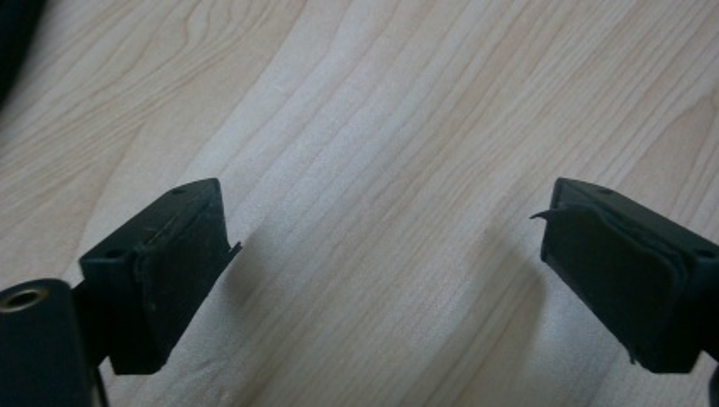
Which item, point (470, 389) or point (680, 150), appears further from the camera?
point (680, 150)

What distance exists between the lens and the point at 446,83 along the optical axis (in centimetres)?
12.7

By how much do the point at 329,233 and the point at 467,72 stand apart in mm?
75

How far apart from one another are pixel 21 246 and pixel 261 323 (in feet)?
0.247

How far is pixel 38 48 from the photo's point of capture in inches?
5.24

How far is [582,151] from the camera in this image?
11.7 centimetres

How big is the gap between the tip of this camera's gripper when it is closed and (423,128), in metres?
0.034

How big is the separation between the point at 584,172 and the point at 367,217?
7.0 centimetres

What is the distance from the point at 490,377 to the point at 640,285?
4.4 cm

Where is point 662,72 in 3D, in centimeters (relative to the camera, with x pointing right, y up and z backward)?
(10.8, 4.6, -12.9)

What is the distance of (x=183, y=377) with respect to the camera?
93 mm

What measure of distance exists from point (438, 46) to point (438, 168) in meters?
0.050

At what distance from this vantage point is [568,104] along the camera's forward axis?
0.124 metres

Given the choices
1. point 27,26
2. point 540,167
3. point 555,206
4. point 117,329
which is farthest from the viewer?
point 27,26

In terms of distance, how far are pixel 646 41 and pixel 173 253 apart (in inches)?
6.74

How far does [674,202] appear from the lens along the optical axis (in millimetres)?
110

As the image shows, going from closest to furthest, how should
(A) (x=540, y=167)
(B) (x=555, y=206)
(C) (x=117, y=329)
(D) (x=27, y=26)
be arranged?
(C) (x=117, y=329), (B) (x=555, y=206), (A) (x=540, y=167), (D) (x=27, y=26)

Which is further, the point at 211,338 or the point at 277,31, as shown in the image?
the point at 277,31

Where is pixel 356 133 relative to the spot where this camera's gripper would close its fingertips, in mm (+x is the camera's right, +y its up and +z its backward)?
(-11, 29, -7)

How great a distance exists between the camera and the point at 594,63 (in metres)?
0.131

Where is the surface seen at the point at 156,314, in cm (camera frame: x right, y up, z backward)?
(-3.4, -1.9, -6.2)

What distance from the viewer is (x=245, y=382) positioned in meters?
0.093

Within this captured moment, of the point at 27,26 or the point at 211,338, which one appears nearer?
the point at 211,338

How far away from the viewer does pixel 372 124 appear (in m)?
0.121

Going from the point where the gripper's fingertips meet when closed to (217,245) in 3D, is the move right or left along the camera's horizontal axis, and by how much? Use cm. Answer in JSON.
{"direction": "left", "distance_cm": 4.4}

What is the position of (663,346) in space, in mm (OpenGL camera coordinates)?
(52, -24, -61)

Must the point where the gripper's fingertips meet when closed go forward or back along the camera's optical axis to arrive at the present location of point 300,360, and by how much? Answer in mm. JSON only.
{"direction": "back", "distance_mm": 18}
